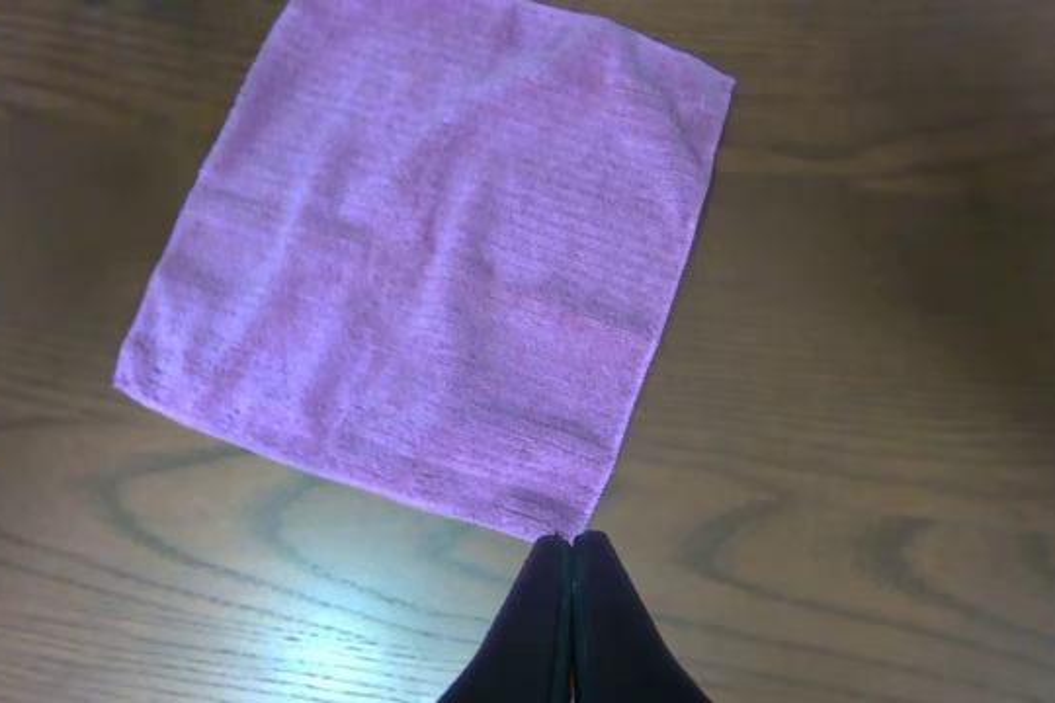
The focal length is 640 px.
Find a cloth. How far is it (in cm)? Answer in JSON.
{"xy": [397, 330], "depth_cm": 35.5}
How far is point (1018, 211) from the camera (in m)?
0.350
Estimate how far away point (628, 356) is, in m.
0.348
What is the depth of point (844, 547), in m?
0.328
